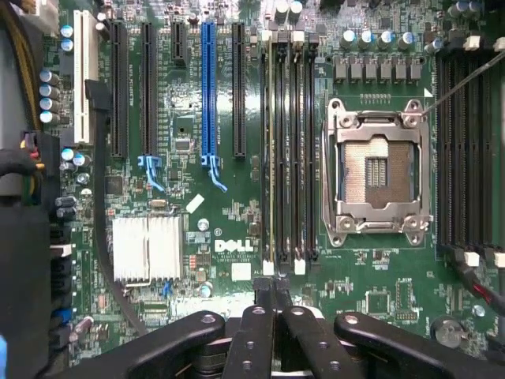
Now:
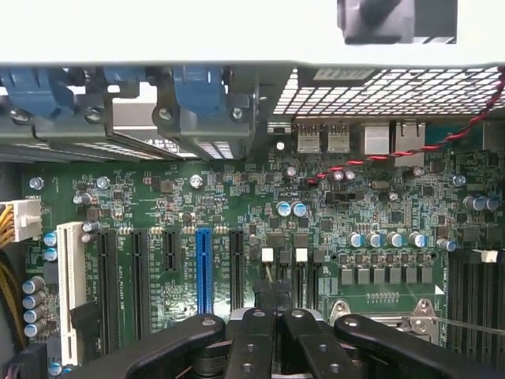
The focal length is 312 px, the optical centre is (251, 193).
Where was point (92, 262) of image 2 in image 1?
[105, 61]
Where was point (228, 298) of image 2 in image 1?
[230, 96]
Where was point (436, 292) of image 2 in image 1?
[425, 95]
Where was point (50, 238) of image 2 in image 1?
[67, 29]
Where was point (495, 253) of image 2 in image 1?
[477, 37]
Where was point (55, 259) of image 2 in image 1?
[71, 49]
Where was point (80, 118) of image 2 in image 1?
out of view
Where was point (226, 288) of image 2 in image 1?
[228, 86]
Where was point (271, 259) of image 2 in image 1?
[270, 39]
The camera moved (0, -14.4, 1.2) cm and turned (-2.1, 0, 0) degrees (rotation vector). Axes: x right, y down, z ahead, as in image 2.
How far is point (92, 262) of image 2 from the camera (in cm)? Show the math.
Match in image 1: (105, 61)
Lens distortion: small
With the camera's turn undone = (105, 61) rotated by (2.1, 0, 0) degrees = (103, 47)
Parallax in y = 47 - 262 = -215 px
Pixels from centre = 47 - 193 = -146 px
Depth = (focal length * move down - pixels from centre * move ahead) / parallax = (312 * (-14.4) - (-146) * 1.2) / (-215) = (-4492.8 - (-175.2)) / (-215) = -4317.6 / (-215) = 20.1 cm
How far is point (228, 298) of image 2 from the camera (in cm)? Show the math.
Match in image 1: (230, 96)
Lens distortion: small
With the camera's turn undone = (230, 96) rotated by (2.1, 0, 0) degrees = (230, 83)
Parallax in y = 83 - 298 = -215 px
Pixels from centre = 83 - 193 = -110 px
Depth = (focal length * move down - pixels from centre * move ahead) / parallax = (312 * (-14.4) - (-110) * 1.2) / (-215) = (-4492.8 - (-132)) / (-215) = -4360.8 / (-215) = 20.3 cm
